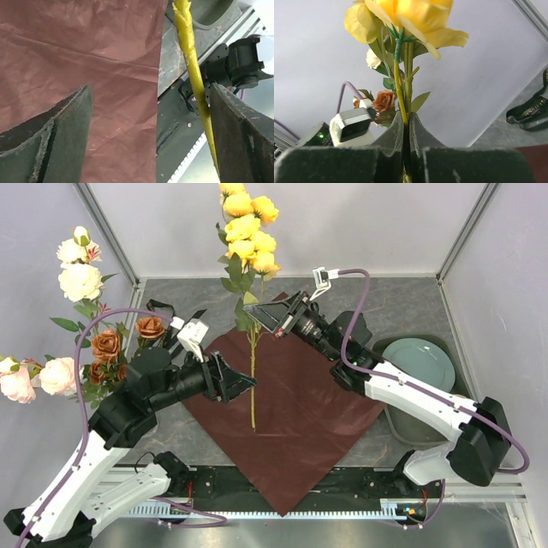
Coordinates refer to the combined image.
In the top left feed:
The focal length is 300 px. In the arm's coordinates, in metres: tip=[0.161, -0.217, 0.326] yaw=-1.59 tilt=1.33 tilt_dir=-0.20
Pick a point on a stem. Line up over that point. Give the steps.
Stem: pixel (185, 13)
Spot straight below the gripper: (8, 143)
Gap right in the picture ~ -0.011 m (as if seen from straight overhead; perspective puts the point's pixel right of the landing spot)
Gap up in the picture ~ 0.021 m
Picture right, in the arm's axes = (cos(yaw), sin(yaw)) = (cos(-1.59), sin(-1.59)) = (-0.019, -1.000)
Picture up, in the arm's axes = (-sin(yaw), cos(yaw)) = (1.000, -0.019)
Move = gap right * picture right + gap up * picture up = -0.011 * (-0.019, -1.000) + 0.021 * (1.000, -0.019) = (0.021, 0.011) m
Target = tip + move = (0.161, -0.217) + (0.021, 0.011) = (0.182, -0.206) m
Length of the move = sqrt(0.021**2 + 0.011**2) = 0.024 m
Lined up before moving (within 0.02 m)? 0.024 >= 0.02, so no
